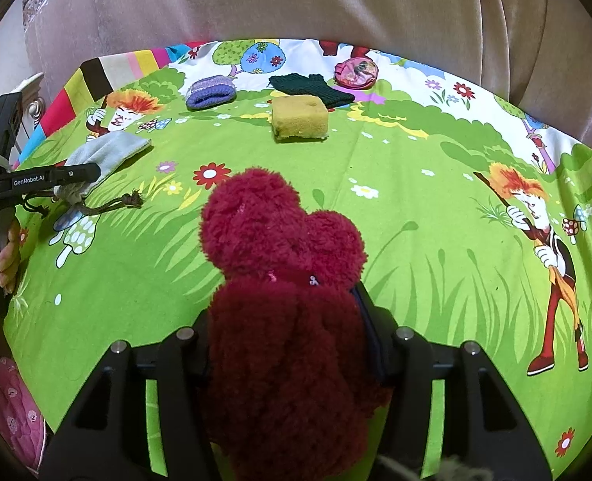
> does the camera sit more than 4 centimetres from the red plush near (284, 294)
yes
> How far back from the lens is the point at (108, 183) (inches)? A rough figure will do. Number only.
8
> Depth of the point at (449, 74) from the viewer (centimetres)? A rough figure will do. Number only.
29
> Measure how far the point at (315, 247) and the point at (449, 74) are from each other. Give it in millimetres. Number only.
450
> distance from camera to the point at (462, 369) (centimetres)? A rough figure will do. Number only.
6
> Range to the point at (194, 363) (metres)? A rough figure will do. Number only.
0.07
